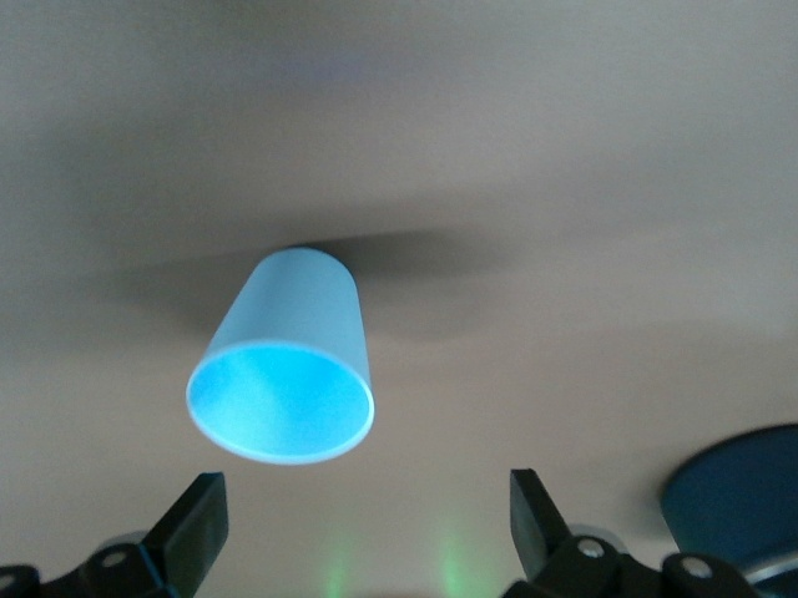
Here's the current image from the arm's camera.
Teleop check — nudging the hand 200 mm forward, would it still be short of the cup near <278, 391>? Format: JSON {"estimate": false}
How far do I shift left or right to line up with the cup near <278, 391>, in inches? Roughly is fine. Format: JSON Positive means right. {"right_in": -2}
